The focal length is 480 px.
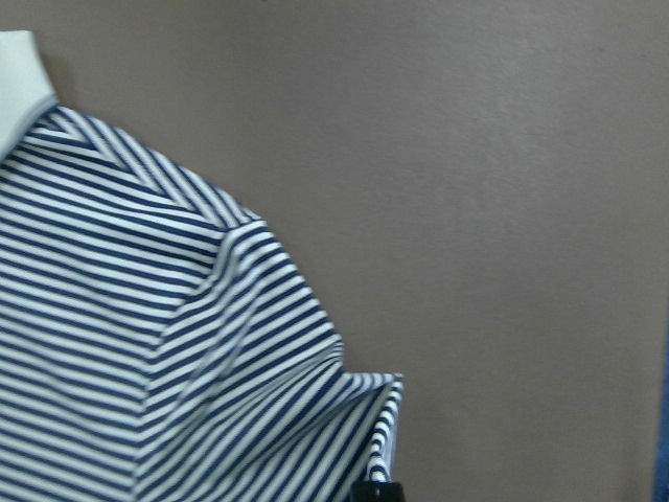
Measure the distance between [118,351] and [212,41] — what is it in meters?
0.157

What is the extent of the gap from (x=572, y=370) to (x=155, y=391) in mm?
180

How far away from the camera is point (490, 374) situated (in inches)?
8.29

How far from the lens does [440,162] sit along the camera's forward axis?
22.8 centimetres

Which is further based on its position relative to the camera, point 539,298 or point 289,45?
point 289,45

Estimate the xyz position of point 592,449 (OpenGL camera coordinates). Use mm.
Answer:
(108, -84, -204)

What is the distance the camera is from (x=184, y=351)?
208mm

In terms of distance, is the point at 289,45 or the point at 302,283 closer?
the point at 302,283

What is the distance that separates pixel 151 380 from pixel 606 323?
0.656ft

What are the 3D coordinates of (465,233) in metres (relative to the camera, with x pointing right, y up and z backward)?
(0.060, 0.007, -0.222)

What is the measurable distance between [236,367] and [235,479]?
0.147 ft

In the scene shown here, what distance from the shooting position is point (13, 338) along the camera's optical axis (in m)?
0.218

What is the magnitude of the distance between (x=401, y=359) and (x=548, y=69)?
156 millimetres

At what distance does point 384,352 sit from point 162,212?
12.0cm

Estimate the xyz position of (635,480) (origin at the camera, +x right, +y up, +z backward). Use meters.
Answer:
(0.125, -0.097, -0.201)

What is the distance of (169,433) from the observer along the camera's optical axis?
0.658ft

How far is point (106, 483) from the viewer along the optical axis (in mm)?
199

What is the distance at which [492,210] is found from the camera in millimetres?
223

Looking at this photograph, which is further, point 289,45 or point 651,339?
point 289,45

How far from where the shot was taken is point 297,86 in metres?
0.238

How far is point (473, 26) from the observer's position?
24.0 cm
